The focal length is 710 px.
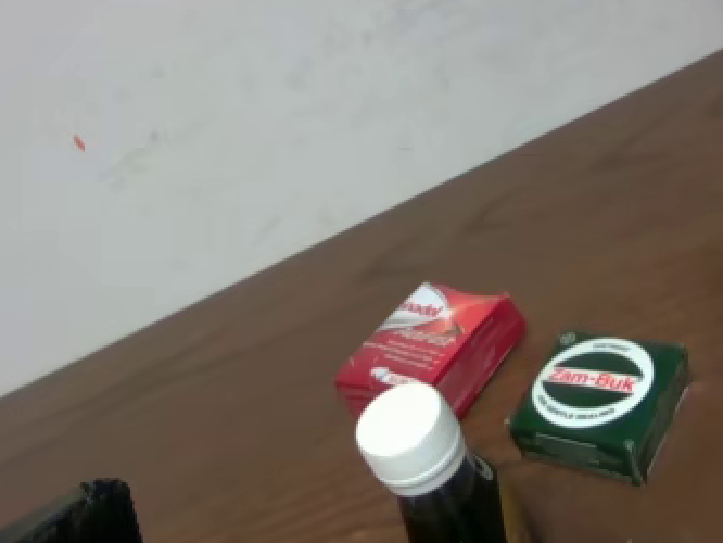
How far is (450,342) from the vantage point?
373 millimetres

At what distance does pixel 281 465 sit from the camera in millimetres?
418

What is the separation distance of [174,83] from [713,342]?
460mm

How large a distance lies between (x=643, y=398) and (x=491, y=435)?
9.0cm

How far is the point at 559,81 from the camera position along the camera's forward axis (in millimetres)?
600

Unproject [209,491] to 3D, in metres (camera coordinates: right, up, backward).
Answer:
(-0.088, -0.130, -0.433)

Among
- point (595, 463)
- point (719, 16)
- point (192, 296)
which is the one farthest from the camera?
point (192, 296)

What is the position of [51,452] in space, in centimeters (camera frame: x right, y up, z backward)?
(-23.4, -13.9, -57.4)

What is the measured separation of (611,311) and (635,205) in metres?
0.110

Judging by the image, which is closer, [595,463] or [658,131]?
[595,463]

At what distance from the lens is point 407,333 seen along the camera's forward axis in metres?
0.393

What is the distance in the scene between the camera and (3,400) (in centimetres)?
70.9

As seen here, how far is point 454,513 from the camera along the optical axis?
0.215 m

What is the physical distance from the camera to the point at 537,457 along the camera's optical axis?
0.322 m

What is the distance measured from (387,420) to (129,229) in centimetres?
48.7

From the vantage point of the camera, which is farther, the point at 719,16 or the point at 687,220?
the point at 719,16

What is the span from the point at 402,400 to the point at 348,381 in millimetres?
168

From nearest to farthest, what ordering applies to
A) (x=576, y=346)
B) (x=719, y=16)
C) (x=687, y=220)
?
(x=576, y=346), (x=687, y=220), (x=719, y=16)

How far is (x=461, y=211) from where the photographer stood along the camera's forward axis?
573 mm

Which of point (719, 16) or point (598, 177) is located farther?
point (719, 16)

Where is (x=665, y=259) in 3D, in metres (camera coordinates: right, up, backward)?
(0.181, 0.007, -0.399)

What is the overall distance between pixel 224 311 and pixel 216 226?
78 mm

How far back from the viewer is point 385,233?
0.610 metres
